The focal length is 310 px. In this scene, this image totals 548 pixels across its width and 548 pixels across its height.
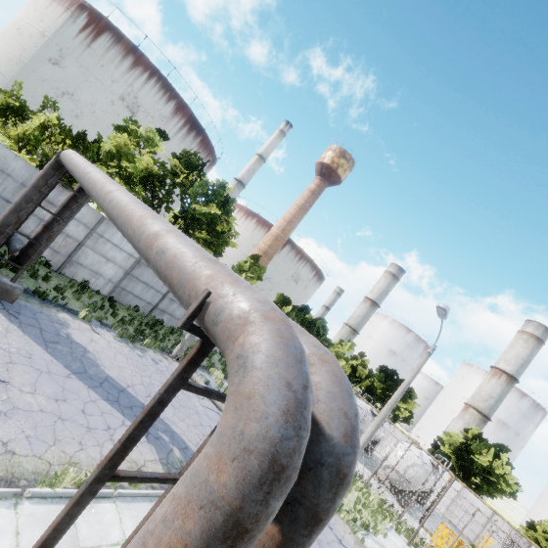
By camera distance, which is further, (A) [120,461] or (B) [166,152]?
(B) [166,152]

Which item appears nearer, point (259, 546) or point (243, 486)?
point (243, 486)

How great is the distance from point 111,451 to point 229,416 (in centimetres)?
149

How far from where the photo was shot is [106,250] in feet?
54.5

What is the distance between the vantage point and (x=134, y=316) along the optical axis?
1710cm

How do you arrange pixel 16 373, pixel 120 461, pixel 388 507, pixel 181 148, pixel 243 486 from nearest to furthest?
pixel 243 486
pixel 120 461
pixel 16 373
pixel 388 507
pixel 181 148

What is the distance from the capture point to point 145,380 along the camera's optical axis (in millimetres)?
12328

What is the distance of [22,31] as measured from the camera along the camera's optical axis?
62662mm

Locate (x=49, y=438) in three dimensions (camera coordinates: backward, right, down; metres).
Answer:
(-6.75, -5.05, 3.70)

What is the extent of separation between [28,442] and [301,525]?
6.83 metres

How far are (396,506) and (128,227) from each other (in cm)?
2780

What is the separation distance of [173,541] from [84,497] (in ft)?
4.81

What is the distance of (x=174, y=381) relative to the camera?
2690mm

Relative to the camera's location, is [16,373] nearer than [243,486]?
No

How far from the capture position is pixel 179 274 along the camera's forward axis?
2940mm

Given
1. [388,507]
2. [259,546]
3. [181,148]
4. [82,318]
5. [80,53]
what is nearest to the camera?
[259,546]

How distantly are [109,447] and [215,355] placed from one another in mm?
16110

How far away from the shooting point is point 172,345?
17798mm

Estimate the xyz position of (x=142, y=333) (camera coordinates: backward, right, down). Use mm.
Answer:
(-16031, -6921, 3107)

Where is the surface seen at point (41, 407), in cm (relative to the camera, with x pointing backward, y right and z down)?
(-735, -569, 326)

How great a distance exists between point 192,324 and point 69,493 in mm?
6068

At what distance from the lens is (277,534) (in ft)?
7.85

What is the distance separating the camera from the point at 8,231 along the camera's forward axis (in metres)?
9.63
